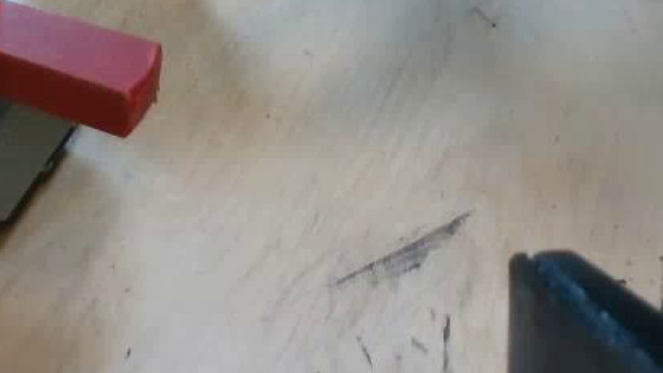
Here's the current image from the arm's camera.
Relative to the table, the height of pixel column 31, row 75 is 149 mm.
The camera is 305 mm above the table.
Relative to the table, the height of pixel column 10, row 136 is 42 mm.
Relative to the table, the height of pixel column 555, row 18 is 0 mm.
